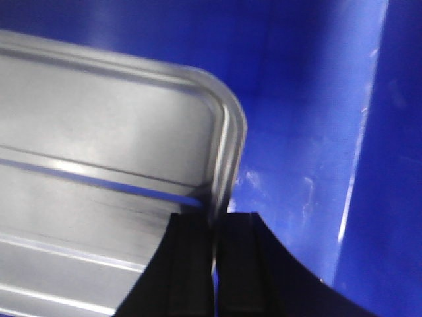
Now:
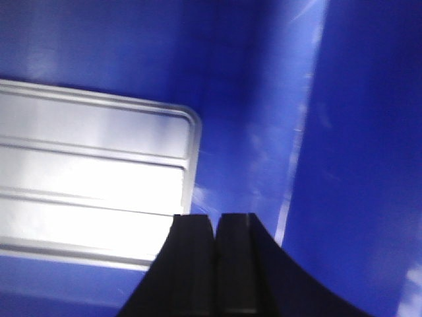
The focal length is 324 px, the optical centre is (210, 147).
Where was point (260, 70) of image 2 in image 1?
[317, 46]
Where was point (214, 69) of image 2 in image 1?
[268, 45]
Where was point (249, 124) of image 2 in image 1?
[305, 104]
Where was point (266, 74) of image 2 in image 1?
[324, 50]
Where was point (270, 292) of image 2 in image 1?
on the gripper
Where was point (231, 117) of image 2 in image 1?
[286, 97]
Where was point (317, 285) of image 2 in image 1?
on the gripper
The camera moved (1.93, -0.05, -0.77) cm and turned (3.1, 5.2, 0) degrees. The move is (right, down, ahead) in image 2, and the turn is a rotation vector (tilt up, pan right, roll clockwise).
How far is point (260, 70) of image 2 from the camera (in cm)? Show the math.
Match in image 1: (317, 46)
Lens distortion: small
Corrected for the turn = (317, 46) rotated by (-3.1, -5.2, 0) degrees = (284, 67)
Shift in x = 284 - 260 = 24 px
Pixels from centre = 284 - 210 = 74 px
Depth = (focal length * move right - pixels from centre * move ahead) / shift = (324 * 1.93 - 74 * (-0.77)) / 24 = (625.32 - (-56.98)) / 24 = 682.3 / 24 = 28.4 cm
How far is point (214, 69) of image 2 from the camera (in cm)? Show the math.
Match in image 1: (268, 45)
Lens distortion: small
Corrected for the turn = (268, 45) rotated by (-3.1, -5.2, 0) degrees = (237, 65)
Shift in x = 237 - 214 = 23 px
Pixels from centre = 237 - 210 = 27 px
Depth = (focal length * move right - pixels from centre * move ahead) / shift = (324 * 1.93 - 27 * (-0.77)) / 23 = (625.32 - (-20.79)) / 23 = 646.11 / 23 = 28.1 cm
